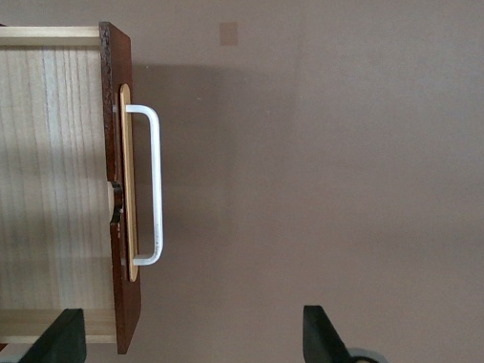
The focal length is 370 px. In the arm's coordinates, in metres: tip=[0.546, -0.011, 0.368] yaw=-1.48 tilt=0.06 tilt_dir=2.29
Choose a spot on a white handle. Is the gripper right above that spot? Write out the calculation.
White handle: at (142, 259)
Where the gripper would land: (221, 161)
Gap right in the picture ~ -0.082 m
Gap up in the picture ~ -0.086 m
Picture right, in the arm's axes = (cos(yaw), sin(yaw)) = (cos(-1.48), sin(-1.48)) = (0.091, -0.996)
Picture up, in the arm's axes = (-sin(yaw), cos(yaw)) = (0.996, 0.091)
Move = gap right * picture right + gap up * picture up = -0.082 * (0.091, -0.996) + (-0.086) * (0.996, 0.091) = (-0.093, 0.074) m
New position = tip + move = (0.546, -0.011) + (-0.093, 0.074) = (0.453, 0.063) m
Length of the move = sqrt((-0.093)**2 + 0.074**2) = 0.119 m
Lined up (within 0.02 m)? 0.119 >= 0.02, so no
